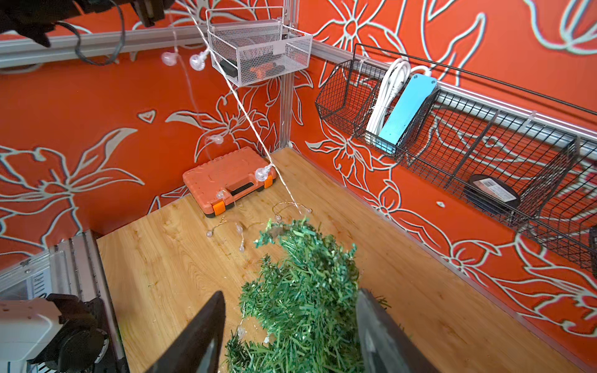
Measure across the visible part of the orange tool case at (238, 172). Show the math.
True size: about 26.5 cm
Edge pixels: (194, 197), (263, 159)
Size in the image = sqrt((263 - 194)^2 + (197 - 159)^2) = 79 px
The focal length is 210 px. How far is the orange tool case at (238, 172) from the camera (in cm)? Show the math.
Depth = focal length * true size / size in the image = 210 * 26.5 / 79 = 70.4 cm
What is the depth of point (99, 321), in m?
0.449
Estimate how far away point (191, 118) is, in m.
0.642
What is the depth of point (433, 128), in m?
0.515
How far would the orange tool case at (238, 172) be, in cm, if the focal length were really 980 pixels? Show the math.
Depth = focal length * true size / size in the image = 980 * 26.5 / 79 = 328.7 cm
